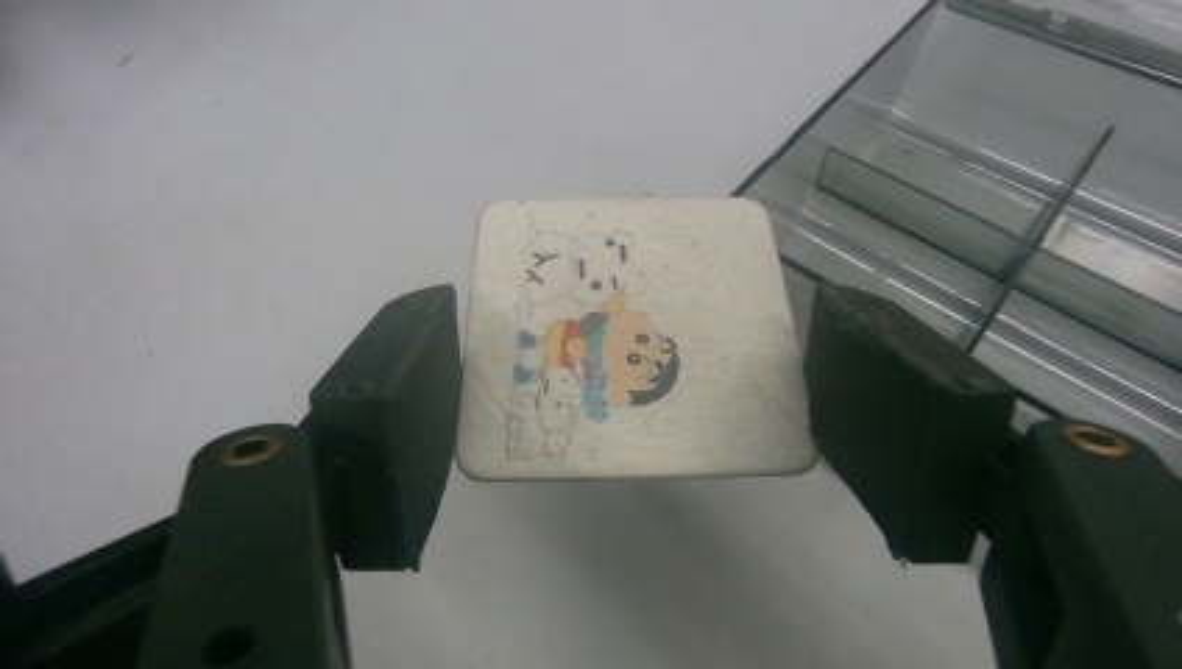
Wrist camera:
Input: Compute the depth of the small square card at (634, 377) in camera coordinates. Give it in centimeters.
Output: 9.1 centimeters
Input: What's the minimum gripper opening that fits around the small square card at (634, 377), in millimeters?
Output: 51 millimeters
